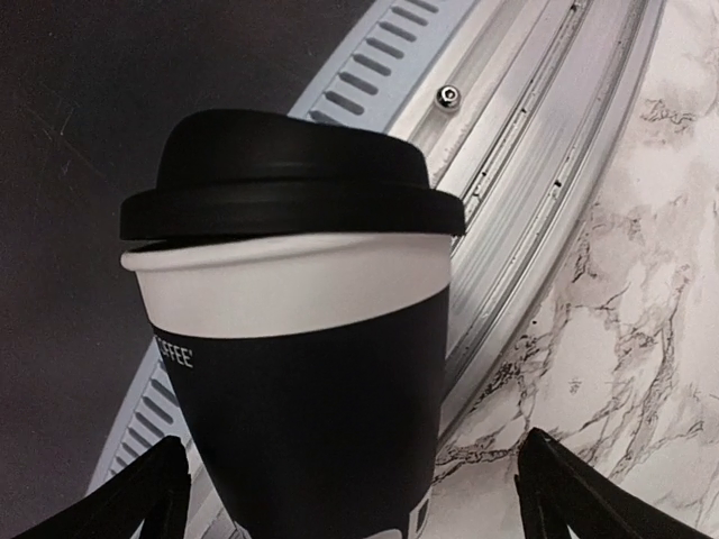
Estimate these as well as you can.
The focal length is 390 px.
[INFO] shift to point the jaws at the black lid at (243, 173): 1 inch left, 3 inches up
